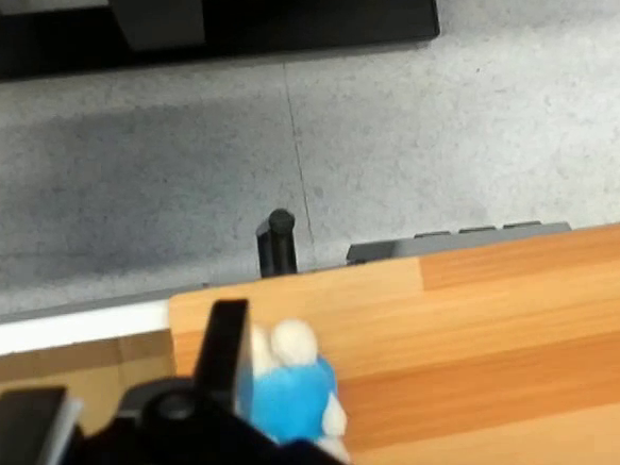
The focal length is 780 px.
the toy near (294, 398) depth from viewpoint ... 28 centimetres.
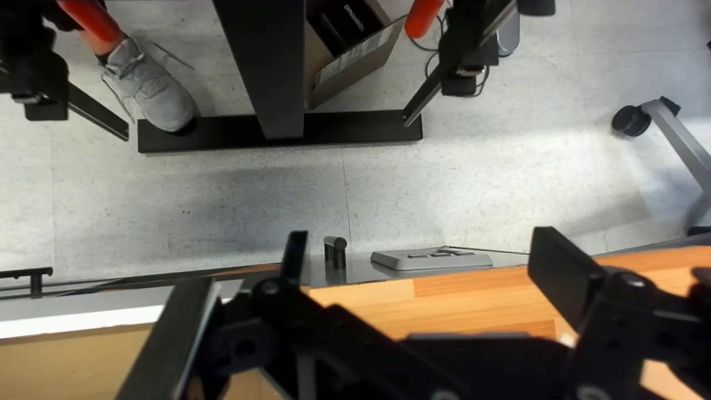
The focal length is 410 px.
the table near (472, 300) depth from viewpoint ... 35 centimetres.
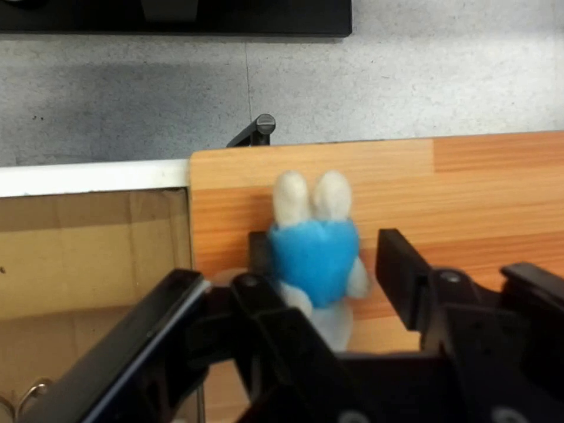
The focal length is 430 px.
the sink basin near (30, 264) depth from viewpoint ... 24 centimetres.
